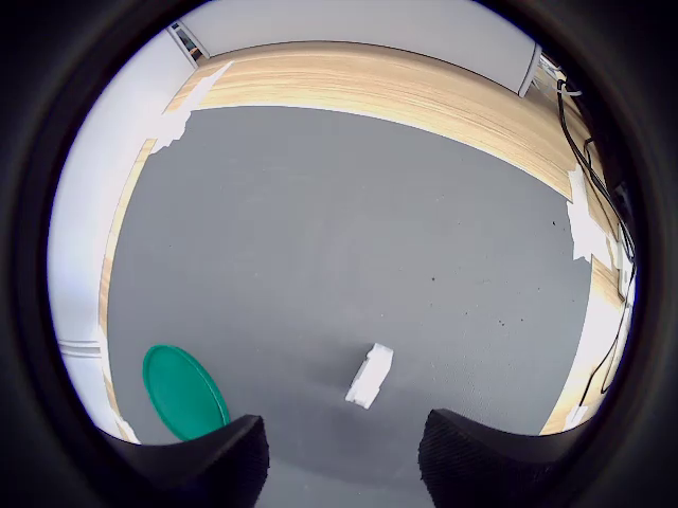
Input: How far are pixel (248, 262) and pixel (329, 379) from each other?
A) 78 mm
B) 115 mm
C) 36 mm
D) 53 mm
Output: A)
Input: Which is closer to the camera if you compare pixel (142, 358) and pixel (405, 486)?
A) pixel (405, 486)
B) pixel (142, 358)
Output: A)
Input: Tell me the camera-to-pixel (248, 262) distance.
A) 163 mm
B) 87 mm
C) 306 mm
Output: A)
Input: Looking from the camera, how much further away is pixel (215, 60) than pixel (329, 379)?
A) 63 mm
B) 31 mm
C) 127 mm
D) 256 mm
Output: A)
